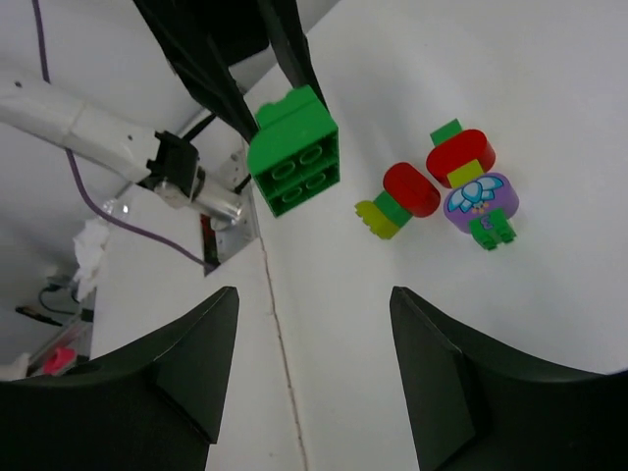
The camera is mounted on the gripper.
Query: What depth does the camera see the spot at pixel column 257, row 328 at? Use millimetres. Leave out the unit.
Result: 520
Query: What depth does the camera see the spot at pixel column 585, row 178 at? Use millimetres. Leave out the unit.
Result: 334
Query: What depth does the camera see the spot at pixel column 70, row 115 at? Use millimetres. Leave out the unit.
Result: 447
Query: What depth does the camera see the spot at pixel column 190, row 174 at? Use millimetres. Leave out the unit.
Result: 549
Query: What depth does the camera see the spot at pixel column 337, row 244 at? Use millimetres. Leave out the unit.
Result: 487
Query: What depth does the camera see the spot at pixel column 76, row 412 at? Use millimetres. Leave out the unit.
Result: 48
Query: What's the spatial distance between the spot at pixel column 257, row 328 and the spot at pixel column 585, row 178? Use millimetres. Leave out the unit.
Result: 406
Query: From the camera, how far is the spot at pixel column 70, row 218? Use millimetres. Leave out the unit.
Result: 1089
